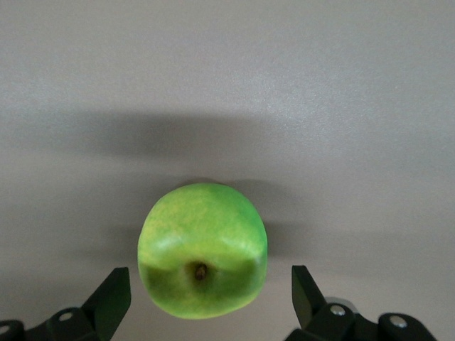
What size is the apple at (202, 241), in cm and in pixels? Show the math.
Real span ≈ 7.9 cm
Edges: (202, 183), (202, 318)
Span in pixels = 318 − 183 = 135 px
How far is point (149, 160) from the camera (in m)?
0.20
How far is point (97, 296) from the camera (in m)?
0.12
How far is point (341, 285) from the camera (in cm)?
21.5
